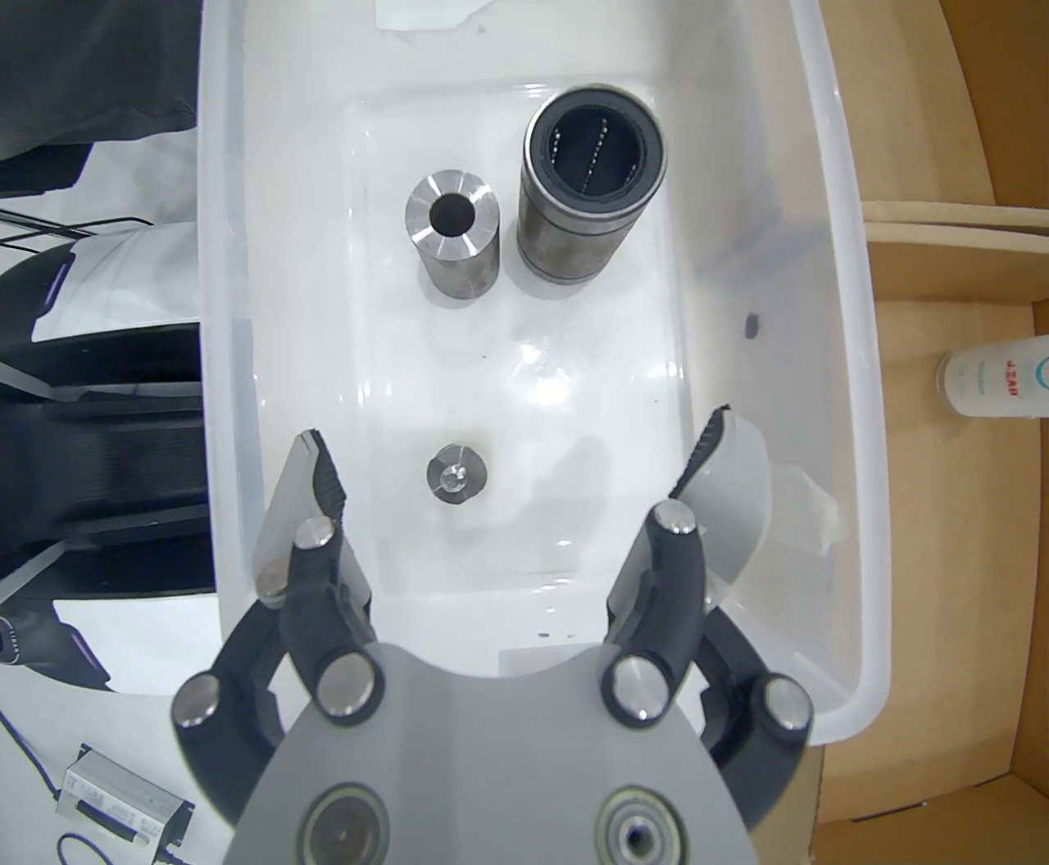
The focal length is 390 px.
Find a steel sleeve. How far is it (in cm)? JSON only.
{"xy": [456, 234], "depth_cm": 16.9}
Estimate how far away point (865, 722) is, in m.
0.109
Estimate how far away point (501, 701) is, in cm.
5.6
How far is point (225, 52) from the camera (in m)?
0.111
